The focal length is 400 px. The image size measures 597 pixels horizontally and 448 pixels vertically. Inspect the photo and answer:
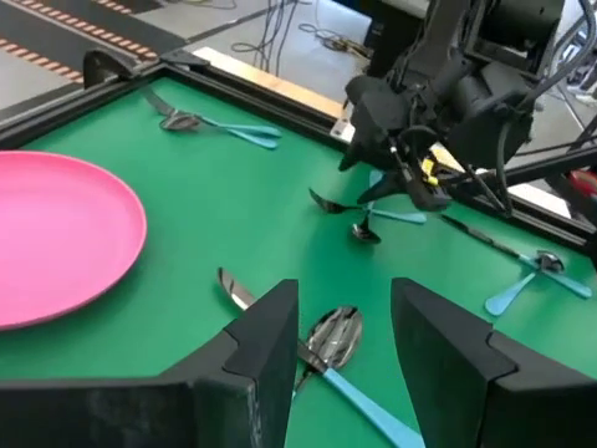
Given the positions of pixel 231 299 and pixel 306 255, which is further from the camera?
pixel 306 255

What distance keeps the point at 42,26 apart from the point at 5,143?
2531 millimetres

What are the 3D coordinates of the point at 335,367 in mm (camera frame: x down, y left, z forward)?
(118, -30, 328)

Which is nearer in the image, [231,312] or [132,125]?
[231,312]

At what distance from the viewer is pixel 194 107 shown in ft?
1.949

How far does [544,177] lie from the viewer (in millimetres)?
554

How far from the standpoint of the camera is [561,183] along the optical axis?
7.840ft

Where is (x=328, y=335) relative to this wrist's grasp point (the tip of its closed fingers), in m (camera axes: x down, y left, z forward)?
(0.073, -0.012, 0.227)

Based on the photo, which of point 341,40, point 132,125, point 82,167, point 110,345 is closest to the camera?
point 110,345

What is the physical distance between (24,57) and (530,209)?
2.430 m

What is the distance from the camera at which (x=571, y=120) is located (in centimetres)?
354.5

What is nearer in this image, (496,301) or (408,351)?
(408,351)

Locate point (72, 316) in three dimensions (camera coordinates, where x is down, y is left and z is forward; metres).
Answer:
(0.070, 0.171, 0.308)

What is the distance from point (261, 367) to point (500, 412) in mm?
35

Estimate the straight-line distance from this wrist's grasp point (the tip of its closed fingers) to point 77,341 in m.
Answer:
0.262

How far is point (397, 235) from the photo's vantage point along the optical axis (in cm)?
50.2

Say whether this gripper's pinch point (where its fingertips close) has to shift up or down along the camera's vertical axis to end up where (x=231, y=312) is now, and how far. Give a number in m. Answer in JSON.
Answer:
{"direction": "down", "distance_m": 0.057}

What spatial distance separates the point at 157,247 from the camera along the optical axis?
0.381 metres

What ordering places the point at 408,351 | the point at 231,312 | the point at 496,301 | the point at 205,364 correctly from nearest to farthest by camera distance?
1. the point at 205,364
2. the point at 408,351
3. the point at 231,312
4. the point at 496,301

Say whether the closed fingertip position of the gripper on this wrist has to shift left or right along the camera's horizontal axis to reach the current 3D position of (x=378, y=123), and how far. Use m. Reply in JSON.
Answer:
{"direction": "right", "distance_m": 0.062}

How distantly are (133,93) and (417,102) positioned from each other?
1.299 ft

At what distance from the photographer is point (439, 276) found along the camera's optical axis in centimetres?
46.7

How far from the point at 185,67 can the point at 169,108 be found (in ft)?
0.396

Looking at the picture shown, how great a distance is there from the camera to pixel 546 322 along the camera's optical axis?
0.457m

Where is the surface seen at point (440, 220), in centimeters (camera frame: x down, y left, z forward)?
(-0.4, -19.9, 55.6)

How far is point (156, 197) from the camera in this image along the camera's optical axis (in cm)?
43.3

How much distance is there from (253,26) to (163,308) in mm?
3533
